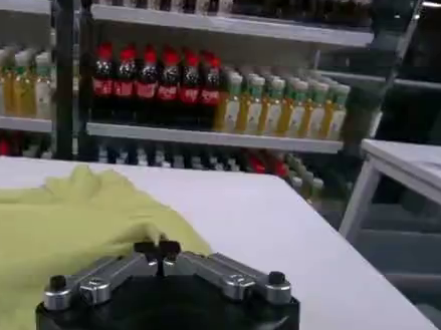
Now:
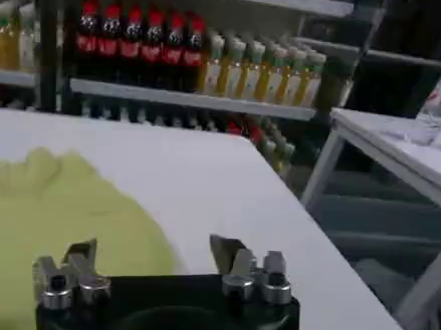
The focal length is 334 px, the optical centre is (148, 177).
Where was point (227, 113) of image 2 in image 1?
[248, 150]
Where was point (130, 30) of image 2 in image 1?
[145, 72]
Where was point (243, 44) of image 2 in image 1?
[262, 79]
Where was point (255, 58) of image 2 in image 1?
[275, 93]
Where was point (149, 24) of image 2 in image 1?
[164, 65]
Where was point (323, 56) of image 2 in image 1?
[347, 87]
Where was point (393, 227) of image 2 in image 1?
[436, 263]
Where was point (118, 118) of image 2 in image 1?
[135, 160]
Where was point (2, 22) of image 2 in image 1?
[18, 71]
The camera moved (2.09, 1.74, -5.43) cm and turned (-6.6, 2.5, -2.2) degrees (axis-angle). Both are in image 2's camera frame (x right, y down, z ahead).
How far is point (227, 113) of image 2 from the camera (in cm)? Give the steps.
In image 1: (248, 150)
Lens distortion: small
Corrected for the turn = (248, 150) rotated by (6.6, -2.5, 2.2) degrees = (235, 115)
Disparity in x = 235 − 227 = 8 px, too small to triangulate
Estimated depth ≈ 139.5 cm
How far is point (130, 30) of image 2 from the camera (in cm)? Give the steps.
In image 1: (145, 72)
Lens distortion: small
Corrected for the turn = (145, 72) rotated by (6.6, -2.5, 2.2) degrees = (135, 27)
Disparity in x = 135 − 130 = 5 px, too small to triangulate
Estimated depth ≈ 107.2 cm
